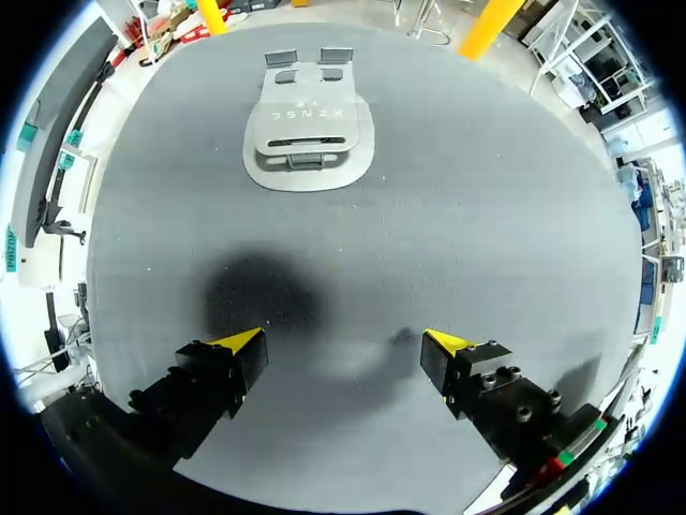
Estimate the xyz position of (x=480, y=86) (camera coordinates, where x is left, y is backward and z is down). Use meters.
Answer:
(-0.130, -0.143, -0.158)

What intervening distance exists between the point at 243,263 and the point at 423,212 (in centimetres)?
11.1

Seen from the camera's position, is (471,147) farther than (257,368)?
Yes

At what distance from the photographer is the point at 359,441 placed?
0.122m

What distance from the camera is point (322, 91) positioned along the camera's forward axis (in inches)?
4.37

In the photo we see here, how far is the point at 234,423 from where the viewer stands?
4.53 inches

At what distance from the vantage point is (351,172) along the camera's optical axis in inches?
5.06

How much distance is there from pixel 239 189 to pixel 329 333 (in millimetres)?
101

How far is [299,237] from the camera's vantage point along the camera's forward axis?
0.125 metres

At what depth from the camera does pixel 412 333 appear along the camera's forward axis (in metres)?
0.128

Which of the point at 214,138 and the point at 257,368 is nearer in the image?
the point at 257,368

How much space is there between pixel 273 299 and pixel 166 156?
0.136 m

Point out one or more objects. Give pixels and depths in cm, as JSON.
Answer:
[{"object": "metal phone stand", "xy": [309, 162], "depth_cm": 11.9}]

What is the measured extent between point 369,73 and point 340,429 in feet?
0.856

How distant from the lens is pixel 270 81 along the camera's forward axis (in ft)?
0.360

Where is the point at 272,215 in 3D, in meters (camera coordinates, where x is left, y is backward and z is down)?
(0.041, -0.124, -0.021)

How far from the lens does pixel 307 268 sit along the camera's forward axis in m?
0.125
